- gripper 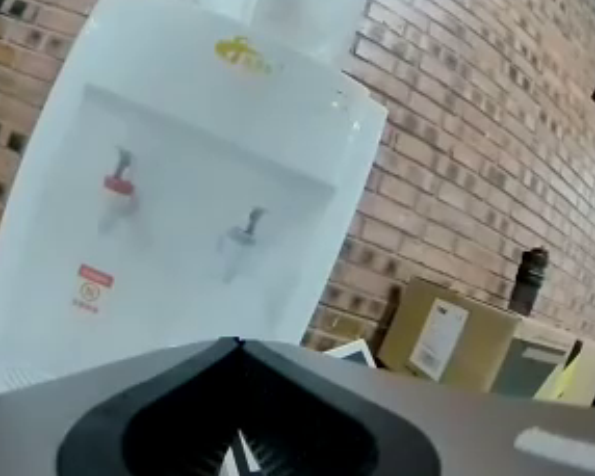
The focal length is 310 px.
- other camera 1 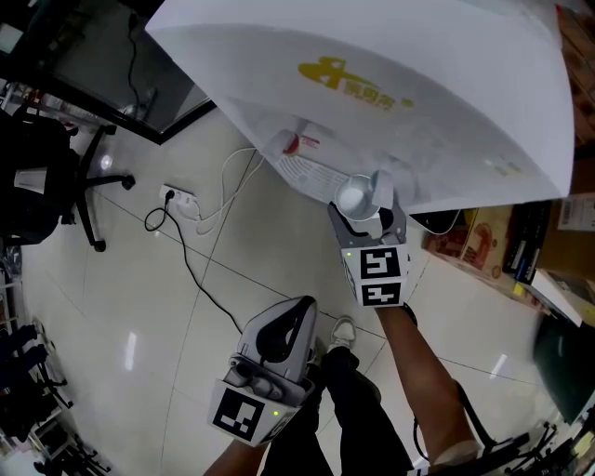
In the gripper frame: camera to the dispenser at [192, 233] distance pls It's about 9.8 inches away.
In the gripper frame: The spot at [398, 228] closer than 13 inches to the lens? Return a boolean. false
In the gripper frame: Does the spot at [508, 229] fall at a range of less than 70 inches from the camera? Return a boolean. true
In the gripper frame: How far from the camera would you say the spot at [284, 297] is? It's 11.2 inches away.
